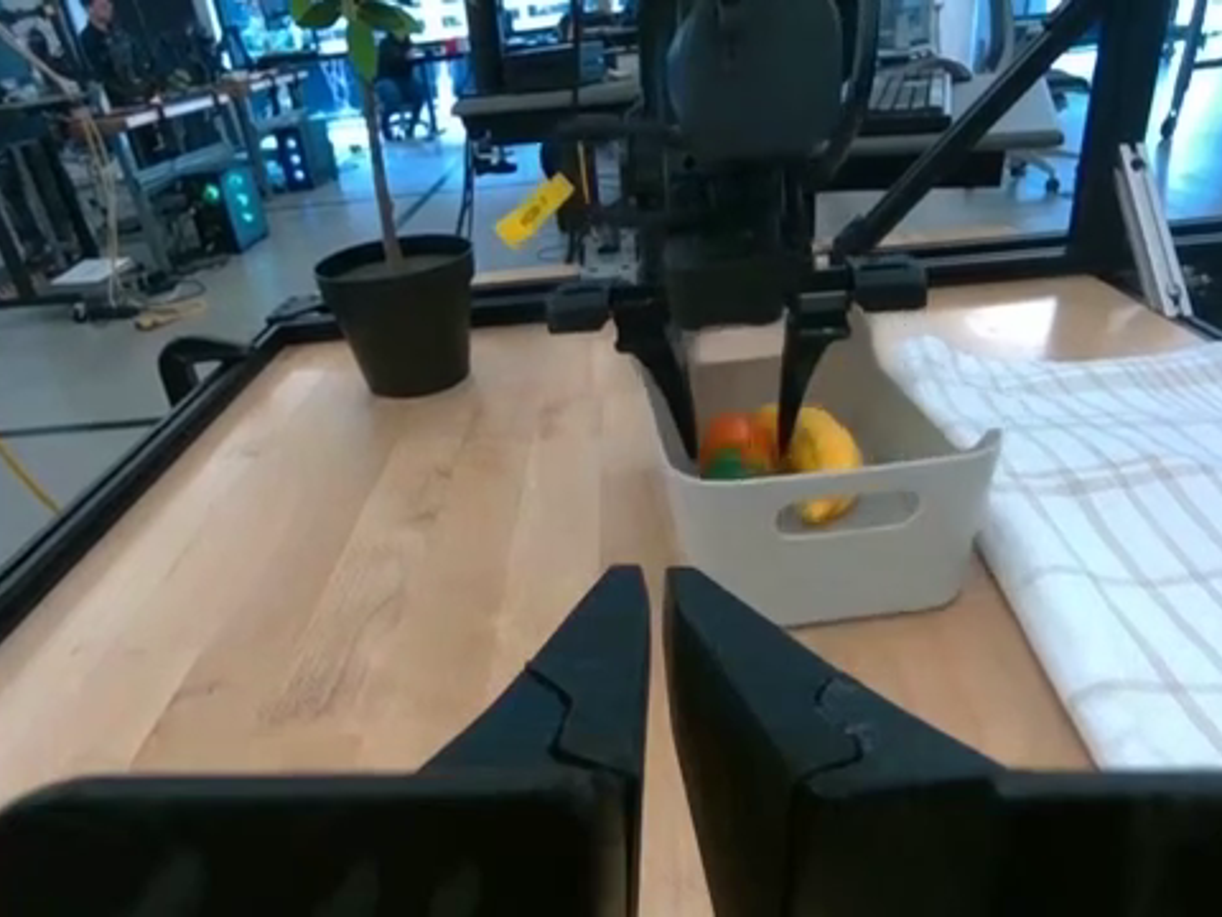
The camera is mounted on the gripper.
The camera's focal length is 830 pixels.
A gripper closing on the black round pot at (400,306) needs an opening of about 0.096m.
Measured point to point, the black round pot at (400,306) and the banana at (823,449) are 0.326m apart.
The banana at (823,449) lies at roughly 0.403m from the camera.
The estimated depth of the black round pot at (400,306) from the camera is 0.587m.
